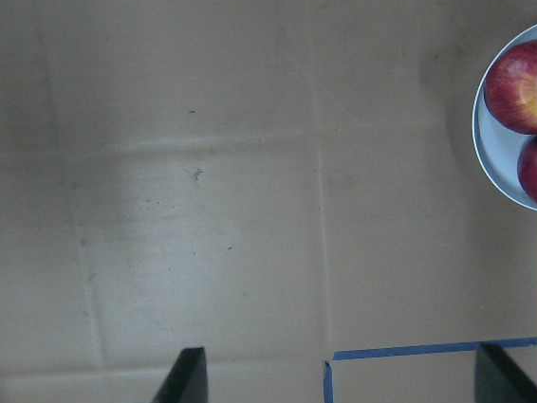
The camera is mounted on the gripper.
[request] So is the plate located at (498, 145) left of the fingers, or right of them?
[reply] Easy: right.
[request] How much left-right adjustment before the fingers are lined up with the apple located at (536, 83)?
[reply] 17.2 centimetres to the right, more or less.
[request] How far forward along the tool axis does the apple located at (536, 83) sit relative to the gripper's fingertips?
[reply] Still 21.0 centimetres.
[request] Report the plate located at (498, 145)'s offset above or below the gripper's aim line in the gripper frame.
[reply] The gripper should go 8.1 centimetres up.
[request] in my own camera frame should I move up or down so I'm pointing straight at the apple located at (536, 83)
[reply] Up, in its own frame.
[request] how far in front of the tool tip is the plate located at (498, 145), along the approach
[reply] Estimated 27.4 centimetres.
